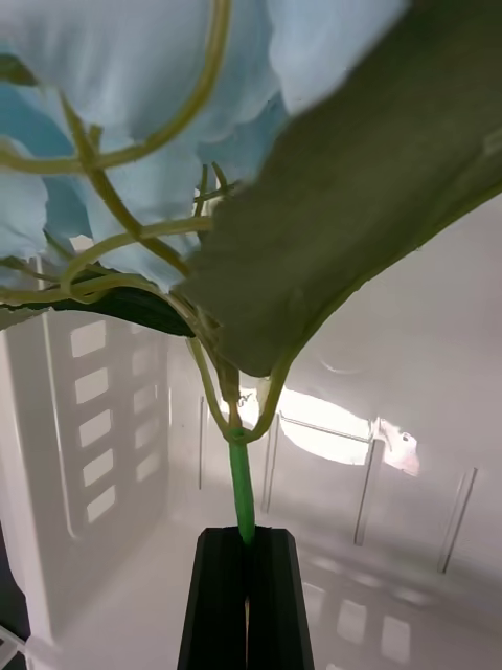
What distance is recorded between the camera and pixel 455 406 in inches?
7.95

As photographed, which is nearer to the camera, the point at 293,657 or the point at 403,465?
the point at 293,657

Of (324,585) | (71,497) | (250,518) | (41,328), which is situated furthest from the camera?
(324,585)

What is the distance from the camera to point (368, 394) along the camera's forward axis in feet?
0.714

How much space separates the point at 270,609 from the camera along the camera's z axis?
79 mm

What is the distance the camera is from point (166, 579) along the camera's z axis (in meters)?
0.257

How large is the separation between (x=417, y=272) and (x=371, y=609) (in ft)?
0.659

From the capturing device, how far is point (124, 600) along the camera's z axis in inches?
9.59

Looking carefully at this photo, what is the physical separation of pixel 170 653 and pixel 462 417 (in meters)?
0.199

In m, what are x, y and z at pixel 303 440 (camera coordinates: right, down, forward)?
(0.032, 0.062, 0.241)

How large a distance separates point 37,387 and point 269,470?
0.472 feet

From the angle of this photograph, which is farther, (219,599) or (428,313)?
(428,313)

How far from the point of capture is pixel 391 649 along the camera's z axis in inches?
8.83

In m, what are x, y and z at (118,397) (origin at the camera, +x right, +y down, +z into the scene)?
(-0.075, 0.036, 0.235)

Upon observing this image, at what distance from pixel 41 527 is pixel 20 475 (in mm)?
33

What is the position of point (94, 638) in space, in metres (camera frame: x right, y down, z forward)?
(-0.085, 0.168, 0.225)

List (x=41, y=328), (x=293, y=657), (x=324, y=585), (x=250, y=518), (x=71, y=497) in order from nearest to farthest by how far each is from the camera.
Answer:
(x=293, y=657) < (x=250, y=518) < (x=41, y=328) < (x=71, y=497) < (x=324, y=585)

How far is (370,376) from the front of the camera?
0.703 ft

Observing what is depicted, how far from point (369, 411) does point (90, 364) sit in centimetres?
15.0

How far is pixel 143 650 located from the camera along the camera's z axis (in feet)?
0.725

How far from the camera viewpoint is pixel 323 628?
0.234 metres

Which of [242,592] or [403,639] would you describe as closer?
[242,592]
